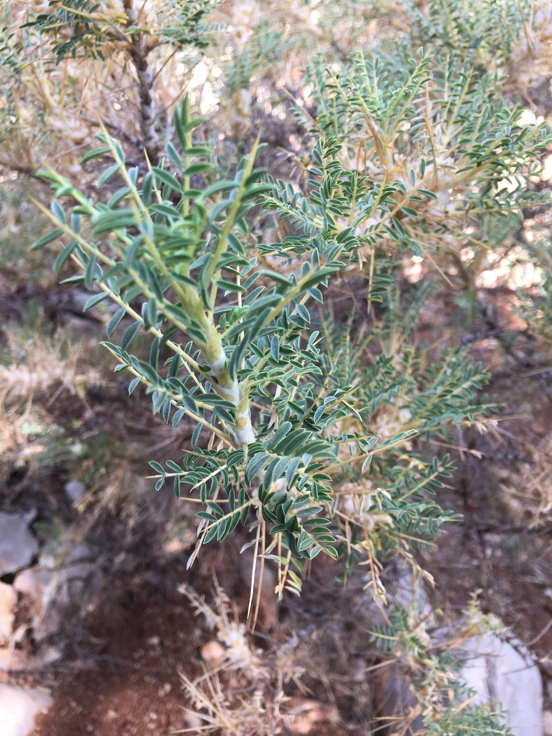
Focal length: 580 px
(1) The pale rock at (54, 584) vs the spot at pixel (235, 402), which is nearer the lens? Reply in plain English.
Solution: Comparing the pale rock at (54, 584) and the spot at pixel (235, 402), the smaller distance from the camera belongs to the spot at pixel (235, 402).
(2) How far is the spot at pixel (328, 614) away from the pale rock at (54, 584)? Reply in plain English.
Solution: As the crow flies, the spot at pixel (328, 614) to the pale rock at (54, 584) is 28.4 centimetres.
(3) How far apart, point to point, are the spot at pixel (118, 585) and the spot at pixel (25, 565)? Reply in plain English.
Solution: From the spot at pixel (118, 585) to the spot at pixel (25, 565) it is 12.7 centimetres.
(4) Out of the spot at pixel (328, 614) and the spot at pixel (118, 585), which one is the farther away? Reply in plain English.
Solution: Of the pair the spot at pixel (328, 614) and the spot at pixel (118, 585), the one farther out is the spot at pixel (118, 585).
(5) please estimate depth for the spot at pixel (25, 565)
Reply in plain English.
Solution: Judging by eye, the spot at pixel (25, 565) is 62.4 centimetres from the camera.
